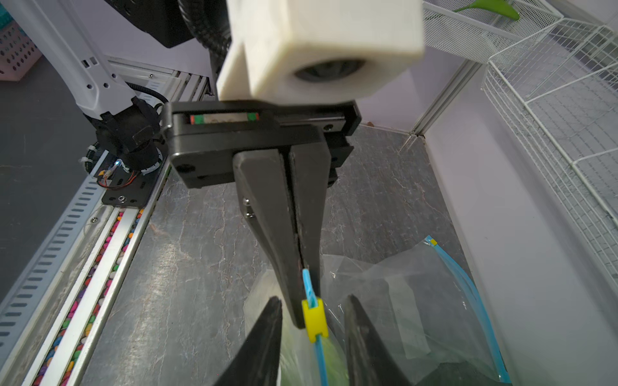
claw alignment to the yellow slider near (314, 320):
Right 1 millimetre, then down 4 millimetres
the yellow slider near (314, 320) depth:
96 millimetres
